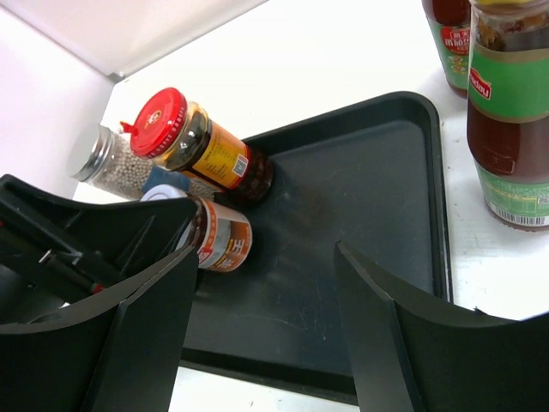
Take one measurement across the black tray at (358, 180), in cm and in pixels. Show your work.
Actual size ~ 24.5 cm
Opposite edges: (301, 391), (368, 101)
Apparent size = sqrt((368 - 301)**2 + (391 - 101)**2) = 298 px
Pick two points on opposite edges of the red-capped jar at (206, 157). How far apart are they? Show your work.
Actual size ~ 14.1 cm
Opposite edges: (141, 111), (262, 198)
Apparent size = sqrt((262 - 141)**2 + (198 - 111)**2) = 149 px
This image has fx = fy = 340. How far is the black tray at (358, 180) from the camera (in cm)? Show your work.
Depth = focal length * actual size / apparent size = 340 * 24.5 / 298 = 28.0 cm
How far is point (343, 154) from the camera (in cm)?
32.3
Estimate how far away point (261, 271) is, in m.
0.333
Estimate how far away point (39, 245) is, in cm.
17.8
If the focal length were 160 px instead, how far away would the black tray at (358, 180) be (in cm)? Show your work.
Depth = focal length * actual size / apparent size = 160 * 24.5 / 298 = 13.2 cm
